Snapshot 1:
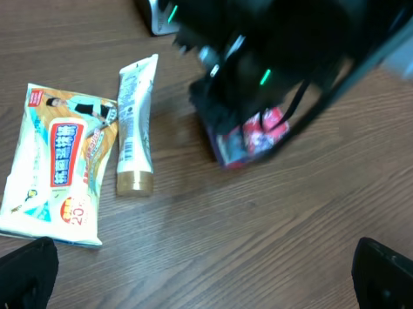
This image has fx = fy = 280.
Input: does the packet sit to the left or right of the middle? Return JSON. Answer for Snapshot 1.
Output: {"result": "left"}
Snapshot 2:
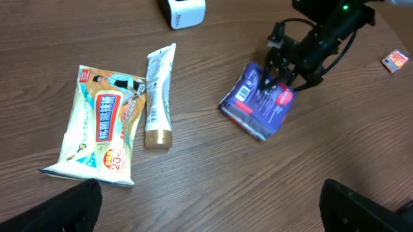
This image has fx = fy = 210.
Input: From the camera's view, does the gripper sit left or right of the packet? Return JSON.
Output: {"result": "right"}
